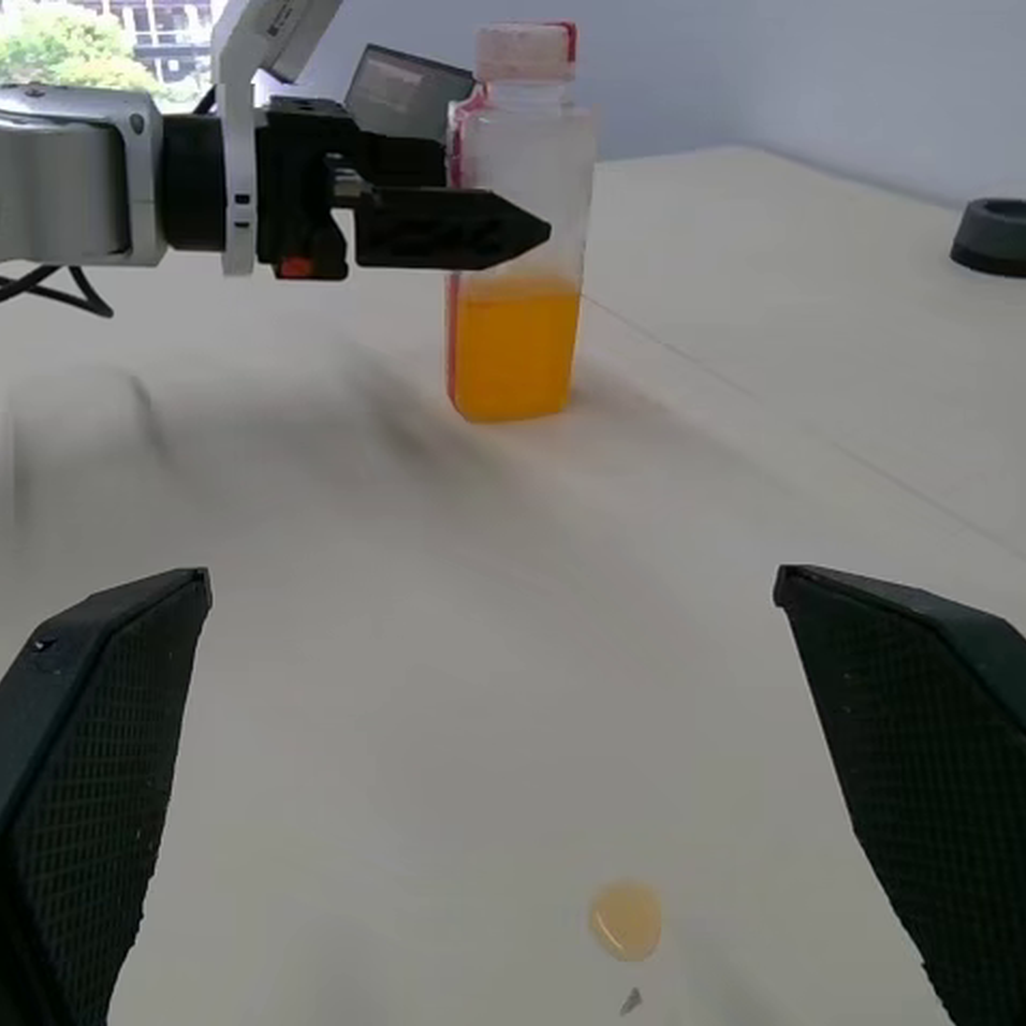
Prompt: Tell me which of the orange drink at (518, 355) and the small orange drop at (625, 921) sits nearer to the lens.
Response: The small orange drop

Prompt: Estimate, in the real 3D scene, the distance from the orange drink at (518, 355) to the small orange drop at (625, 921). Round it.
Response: ~10in

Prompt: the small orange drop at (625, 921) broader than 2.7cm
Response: No

